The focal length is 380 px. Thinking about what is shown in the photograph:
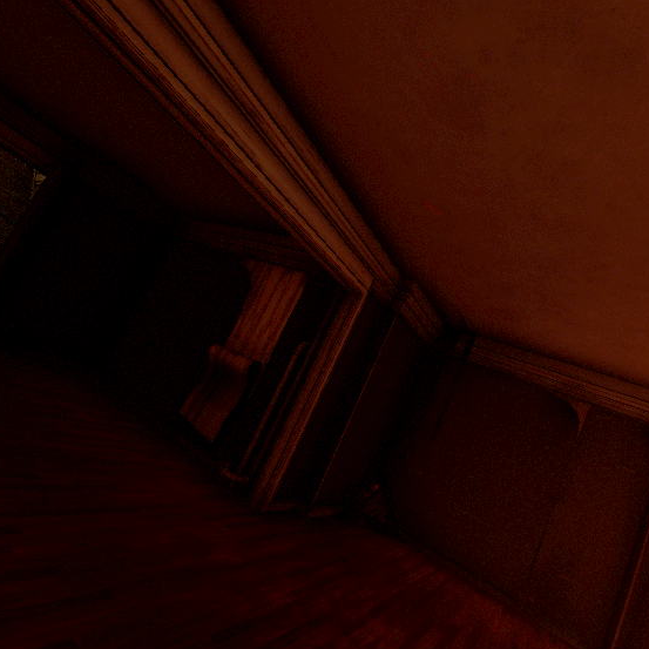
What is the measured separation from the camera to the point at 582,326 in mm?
4646

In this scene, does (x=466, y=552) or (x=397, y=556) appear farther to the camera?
(x=466, y=552)

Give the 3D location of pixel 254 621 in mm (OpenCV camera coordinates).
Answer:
(-510, 2183, 2715)

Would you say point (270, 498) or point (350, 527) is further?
point (350, 527)

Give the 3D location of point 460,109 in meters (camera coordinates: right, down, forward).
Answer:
(0.94, -1.46, 2.57)

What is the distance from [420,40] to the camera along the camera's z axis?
2.27 m

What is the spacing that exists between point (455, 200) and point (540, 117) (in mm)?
1171

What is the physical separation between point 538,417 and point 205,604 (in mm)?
5602

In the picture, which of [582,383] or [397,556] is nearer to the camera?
[397,556]

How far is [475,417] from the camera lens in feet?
21.3

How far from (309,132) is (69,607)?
3945mm

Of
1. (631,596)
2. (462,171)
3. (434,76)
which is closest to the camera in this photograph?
(434,76)

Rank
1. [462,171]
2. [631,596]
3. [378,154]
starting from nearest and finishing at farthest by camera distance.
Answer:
[462,171]
[378,154]
[631,596]

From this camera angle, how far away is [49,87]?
213 inches

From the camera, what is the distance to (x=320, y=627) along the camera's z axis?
297cm

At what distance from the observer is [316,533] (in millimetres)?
4854

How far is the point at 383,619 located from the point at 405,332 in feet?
13.0

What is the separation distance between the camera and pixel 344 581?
3.90m

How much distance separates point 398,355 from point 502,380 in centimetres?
198

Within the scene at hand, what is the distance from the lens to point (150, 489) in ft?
13.3

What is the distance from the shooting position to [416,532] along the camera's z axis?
6.25 m

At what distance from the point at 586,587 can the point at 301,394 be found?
4937 millimetres

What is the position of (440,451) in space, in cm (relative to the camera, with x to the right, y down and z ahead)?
(209, 227, 653)
